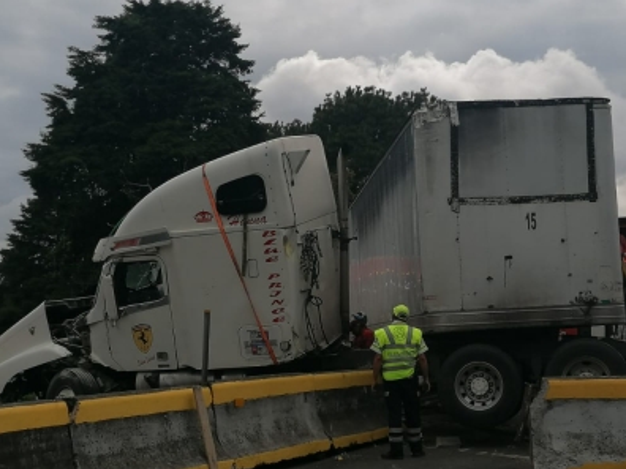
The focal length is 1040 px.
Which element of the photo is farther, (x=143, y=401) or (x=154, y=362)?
(x=154, y=362)

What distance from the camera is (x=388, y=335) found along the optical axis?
10.6 meters

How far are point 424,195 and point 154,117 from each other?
29.5 m

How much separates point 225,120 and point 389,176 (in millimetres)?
27186

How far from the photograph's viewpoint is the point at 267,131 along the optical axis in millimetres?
42184

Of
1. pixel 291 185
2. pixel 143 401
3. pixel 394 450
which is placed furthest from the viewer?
pixel 291 185

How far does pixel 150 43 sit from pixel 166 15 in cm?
189

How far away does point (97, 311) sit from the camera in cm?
1367

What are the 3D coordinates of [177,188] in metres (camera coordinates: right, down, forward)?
(-1.68, -0.57, 13.11)

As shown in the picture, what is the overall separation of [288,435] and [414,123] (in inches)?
139

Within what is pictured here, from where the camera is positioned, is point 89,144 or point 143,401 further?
point 89,144

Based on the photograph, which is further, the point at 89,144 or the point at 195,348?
the point at 89,144

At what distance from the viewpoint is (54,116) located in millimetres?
39628

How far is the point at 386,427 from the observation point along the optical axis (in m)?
11.8

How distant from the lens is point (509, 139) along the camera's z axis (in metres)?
11.0

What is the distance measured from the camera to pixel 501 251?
1095 cm

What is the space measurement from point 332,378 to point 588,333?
9.18ft

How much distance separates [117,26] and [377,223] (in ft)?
96.0

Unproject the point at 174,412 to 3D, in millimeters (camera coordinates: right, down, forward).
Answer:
(-1177, 1523, 8949)

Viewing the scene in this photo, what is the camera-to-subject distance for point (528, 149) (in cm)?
1093

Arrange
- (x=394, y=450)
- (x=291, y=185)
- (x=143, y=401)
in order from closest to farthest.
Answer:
1. (x=143, y=401)
2. (x=394, y=450)
3. (x=291, y=185)

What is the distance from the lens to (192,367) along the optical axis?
13108mm

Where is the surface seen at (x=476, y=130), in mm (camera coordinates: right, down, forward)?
(1732, -1105, 11012)
